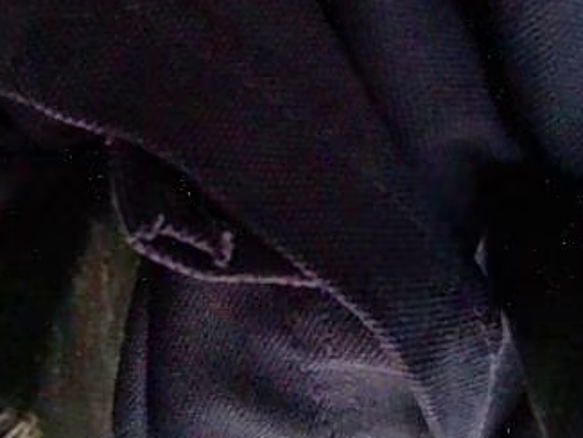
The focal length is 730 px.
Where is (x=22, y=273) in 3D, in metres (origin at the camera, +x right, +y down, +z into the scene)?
(-0.024, 0.005, 0.066)

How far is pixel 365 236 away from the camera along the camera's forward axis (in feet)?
0.256

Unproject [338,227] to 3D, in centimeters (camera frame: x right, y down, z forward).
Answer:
(0.5, 0.1, 7.7)

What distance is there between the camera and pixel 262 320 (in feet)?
0.297

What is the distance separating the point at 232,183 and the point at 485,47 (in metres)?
0.035

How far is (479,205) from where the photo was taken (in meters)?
0.094

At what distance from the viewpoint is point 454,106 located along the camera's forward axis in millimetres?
85

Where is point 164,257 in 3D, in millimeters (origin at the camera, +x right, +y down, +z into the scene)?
(-13, 4, 77)

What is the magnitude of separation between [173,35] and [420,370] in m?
0.045

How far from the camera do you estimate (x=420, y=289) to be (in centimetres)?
8.0

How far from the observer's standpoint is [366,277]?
7.8cm

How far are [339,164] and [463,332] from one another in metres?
0.024

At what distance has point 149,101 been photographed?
0.239 feet

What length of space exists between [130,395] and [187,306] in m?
0.018

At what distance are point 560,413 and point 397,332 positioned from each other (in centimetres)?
1.9

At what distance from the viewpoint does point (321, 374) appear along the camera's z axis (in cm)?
9.4

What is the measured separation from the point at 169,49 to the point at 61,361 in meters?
0.032

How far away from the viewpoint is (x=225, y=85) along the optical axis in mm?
75
